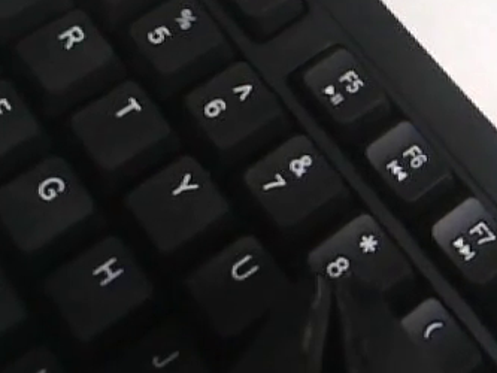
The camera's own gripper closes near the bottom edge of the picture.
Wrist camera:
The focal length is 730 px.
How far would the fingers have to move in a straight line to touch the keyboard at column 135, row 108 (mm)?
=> approx. 60 mm
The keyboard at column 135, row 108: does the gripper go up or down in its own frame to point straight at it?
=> up
